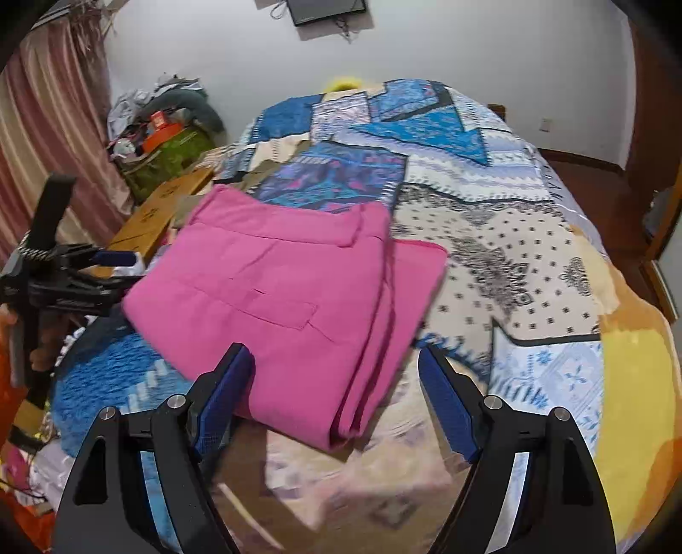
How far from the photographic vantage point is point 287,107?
711 mm

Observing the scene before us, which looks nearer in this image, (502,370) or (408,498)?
(408,498)

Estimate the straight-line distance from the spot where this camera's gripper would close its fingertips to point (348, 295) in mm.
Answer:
31

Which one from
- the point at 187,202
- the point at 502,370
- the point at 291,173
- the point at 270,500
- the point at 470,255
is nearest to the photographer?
the point at 270,500

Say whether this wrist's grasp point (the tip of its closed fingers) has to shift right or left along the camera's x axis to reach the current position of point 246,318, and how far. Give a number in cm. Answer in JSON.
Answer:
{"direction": "left", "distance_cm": 4.6}

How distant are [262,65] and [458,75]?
1140 mm

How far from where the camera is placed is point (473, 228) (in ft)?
0.936

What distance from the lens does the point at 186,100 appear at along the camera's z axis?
1171 mm

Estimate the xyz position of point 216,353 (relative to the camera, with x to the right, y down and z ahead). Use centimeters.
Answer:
(-5.8, 3.5, 11.9)

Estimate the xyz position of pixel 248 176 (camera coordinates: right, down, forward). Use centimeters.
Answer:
(-19.3, -24.1, 54.1)

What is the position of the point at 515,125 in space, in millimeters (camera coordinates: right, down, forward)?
(1139, -985, 1131)

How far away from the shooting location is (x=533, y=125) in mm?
1082

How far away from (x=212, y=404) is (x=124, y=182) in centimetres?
209.3

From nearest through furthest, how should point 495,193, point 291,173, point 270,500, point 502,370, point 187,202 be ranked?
point 270,500 < point 502,370 < point 495,193 < point 291,173 < point 187,202

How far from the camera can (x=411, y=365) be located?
0.423ft

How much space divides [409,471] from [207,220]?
225 mm

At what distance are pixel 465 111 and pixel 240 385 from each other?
64.7 cm

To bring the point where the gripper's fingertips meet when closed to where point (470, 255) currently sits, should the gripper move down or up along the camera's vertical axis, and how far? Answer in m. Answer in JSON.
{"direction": "up", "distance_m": 0.062}

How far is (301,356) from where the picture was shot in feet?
0.365

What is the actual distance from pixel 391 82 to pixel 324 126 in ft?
0.859

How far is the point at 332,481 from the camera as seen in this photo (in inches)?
3.38

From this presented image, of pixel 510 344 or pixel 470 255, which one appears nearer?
pixel 510 344

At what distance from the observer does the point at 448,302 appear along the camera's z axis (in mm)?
165

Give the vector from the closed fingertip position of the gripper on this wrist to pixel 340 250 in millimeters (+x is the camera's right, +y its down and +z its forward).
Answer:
(3, -55, 24)

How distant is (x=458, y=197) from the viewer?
320 millimetres

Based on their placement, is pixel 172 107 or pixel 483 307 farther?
pixel 172 107

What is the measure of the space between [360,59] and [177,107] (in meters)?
1.150
